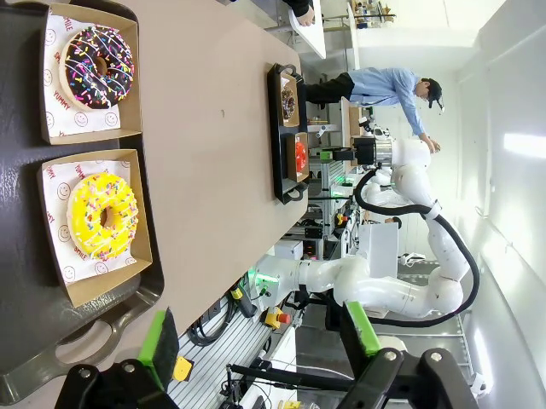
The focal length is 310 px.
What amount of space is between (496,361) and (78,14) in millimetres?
3870

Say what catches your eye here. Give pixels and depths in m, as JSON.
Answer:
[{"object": "brown tray", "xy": [21, 281], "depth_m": 0.222}, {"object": "yellow donut", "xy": [102, 215], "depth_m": 0.304}]

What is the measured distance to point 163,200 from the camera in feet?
1.41

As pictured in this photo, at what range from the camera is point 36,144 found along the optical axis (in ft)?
0.77

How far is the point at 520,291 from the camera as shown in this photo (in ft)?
7.22

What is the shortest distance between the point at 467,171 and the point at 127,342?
15.178ft

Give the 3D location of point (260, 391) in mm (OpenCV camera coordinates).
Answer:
(-43, 675, 996)

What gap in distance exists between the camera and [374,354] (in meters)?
0.09

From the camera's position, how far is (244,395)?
925 millimetres

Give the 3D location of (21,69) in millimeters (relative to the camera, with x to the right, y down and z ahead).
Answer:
(-243, -135, 204)

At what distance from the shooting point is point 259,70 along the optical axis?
71.6cm

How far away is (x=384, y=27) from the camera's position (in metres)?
3.52

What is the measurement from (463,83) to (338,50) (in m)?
1.93

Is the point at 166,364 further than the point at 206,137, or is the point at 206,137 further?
the point at 206,137

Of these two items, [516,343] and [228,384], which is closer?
[228,384]

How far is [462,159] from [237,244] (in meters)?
4.46

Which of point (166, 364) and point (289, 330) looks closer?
point (166, 364)

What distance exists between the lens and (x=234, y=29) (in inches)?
23.21
